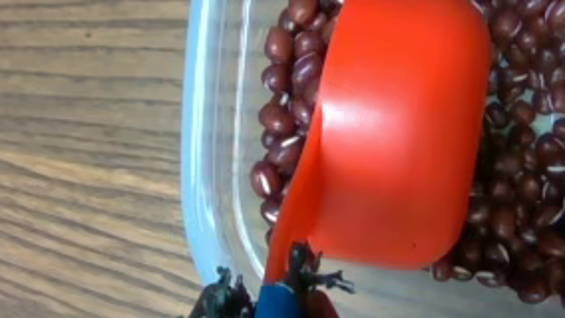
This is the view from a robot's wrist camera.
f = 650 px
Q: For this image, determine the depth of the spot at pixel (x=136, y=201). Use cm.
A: 22.3 centimetres
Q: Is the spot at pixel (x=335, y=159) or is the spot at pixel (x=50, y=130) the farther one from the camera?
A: the spot at pixel (x=50, y=130)
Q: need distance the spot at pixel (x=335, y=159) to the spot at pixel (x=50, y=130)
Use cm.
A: 14.1 centimetres
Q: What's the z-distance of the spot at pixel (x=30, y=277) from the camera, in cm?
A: 24.3 centimetres
